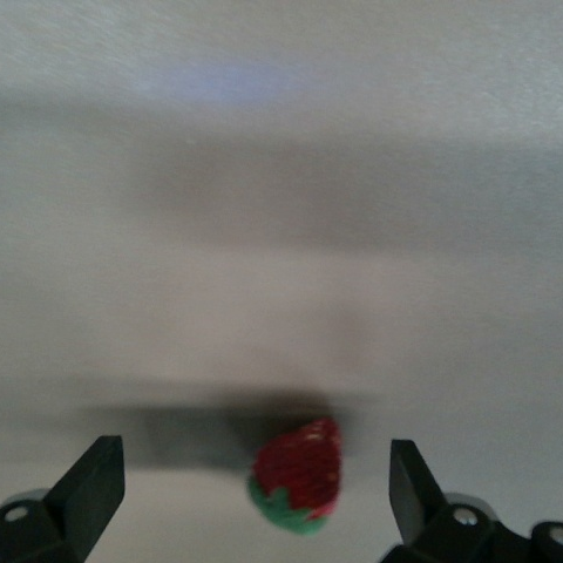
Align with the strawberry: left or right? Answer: right
